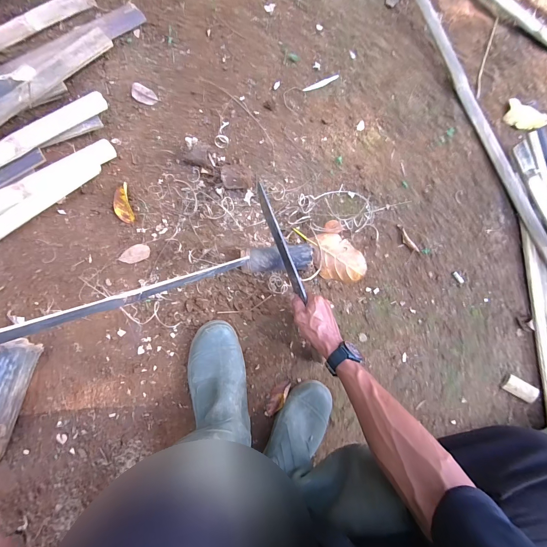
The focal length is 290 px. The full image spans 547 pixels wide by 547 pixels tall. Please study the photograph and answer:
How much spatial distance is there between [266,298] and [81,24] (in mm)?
670

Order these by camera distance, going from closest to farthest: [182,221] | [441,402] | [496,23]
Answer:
1. [182,221]
2. [441,402]
3. [496,23]

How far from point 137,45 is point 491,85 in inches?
30.97

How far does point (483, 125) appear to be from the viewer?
0.648 meters

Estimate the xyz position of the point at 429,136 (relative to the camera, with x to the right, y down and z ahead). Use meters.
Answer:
(0.344, -0.303, 0.647)

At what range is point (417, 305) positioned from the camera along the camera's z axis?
2.086 feet

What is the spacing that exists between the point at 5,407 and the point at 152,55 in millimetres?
696

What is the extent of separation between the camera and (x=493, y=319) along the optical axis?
66.0 cm

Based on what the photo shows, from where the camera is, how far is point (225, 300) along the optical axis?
57.2 cm

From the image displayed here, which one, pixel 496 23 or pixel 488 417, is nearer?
pixel 488 417

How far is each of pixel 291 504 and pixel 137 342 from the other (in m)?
0.379

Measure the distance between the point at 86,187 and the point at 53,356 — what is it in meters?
0.317

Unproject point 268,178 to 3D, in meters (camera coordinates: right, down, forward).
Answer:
(-0.012, -0.198, 0.599)

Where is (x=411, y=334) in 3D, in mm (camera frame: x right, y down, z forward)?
(299, 133, 628)

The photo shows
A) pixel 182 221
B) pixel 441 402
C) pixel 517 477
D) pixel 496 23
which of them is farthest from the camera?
pixel 496 23

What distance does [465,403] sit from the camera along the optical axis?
64.3 cm

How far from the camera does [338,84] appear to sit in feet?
2.092

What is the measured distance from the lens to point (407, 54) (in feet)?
2.186

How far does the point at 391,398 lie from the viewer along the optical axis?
0.389 m

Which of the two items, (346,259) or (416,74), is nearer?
(346,259)

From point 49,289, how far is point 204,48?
1.876ft

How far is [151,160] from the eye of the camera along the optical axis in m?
0.576
